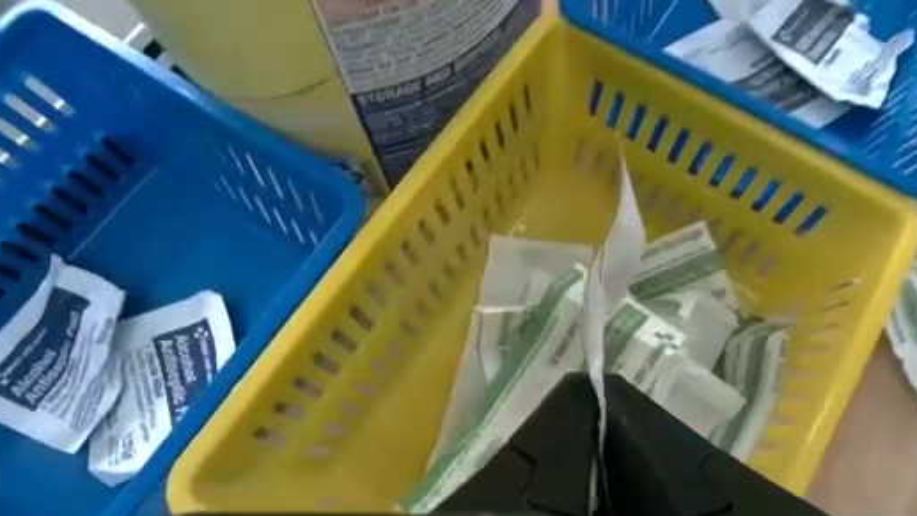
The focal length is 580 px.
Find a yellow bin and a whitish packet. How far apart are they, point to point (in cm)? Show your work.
Yellow bin: at (314, 444), depth ≈ 15.5 cm
Whitish packet: at (815, 32), depth ≈ 21.1 cm
Difference in the image plane ≈ 21.4 cm
Depth difference = 21.1 - 15.5 = 5.6 cm
Straight-line distance = √(difference in the image plane² + depth difference²) = √(21.4² + 5.6²) = 22.1 cm
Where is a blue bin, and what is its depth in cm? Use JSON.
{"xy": [137, 181], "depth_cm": 19.2}
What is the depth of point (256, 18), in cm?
10.9
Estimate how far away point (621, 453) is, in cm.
8.3
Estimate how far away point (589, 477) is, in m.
0.069
